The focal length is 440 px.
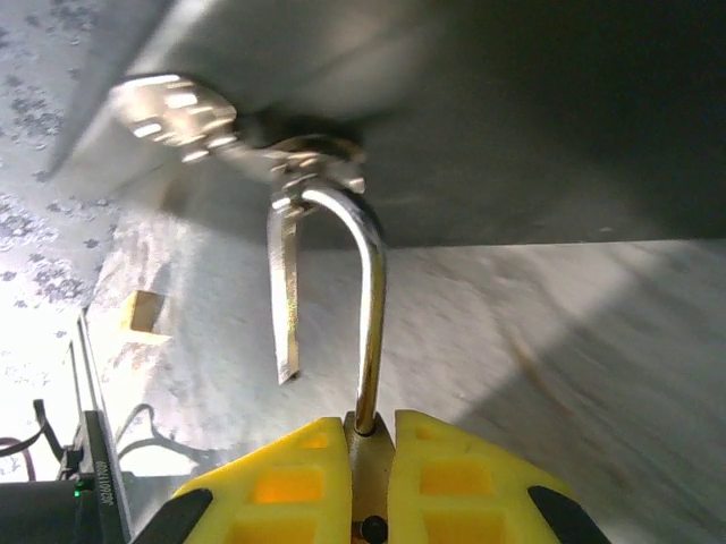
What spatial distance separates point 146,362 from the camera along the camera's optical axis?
0.962ft

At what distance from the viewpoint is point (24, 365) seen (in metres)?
0.493

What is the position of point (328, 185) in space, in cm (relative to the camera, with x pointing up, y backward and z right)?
(1.4, -7.5, -0.6)

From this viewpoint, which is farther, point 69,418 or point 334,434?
point 69,418

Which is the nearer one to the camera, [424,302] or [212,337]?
[424,302]

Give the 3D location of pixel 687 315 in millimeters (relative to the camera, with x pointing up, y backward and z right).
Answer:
(-8, -78, 57)

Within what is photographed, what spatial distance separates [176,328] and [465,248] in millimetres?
211

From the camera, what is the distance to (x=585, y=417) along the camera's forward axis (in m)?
0.086

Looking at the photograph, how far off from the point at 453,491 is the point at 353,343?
0.074 m

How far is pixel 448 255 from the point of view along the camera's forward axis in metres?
0.122

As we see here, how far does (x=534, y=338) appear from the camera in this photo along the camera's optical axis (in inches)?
3.85

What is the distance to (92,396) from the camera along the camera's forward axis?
0.381 m

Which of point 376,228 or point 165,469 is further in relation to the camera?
point 165,469

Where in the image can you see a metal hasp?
(170, 109)

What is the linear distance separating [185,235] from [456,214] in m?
0.249

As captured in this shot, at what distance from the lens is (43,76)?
1.428ft

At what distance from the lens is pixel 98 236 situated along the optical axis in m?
0.497

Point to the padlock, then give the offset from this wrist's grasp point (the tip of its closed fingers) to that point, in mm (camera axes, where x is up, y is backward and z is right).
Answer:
(365,458), offset (2, 14, -1)

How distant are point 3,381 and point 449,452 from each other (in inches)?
23.28
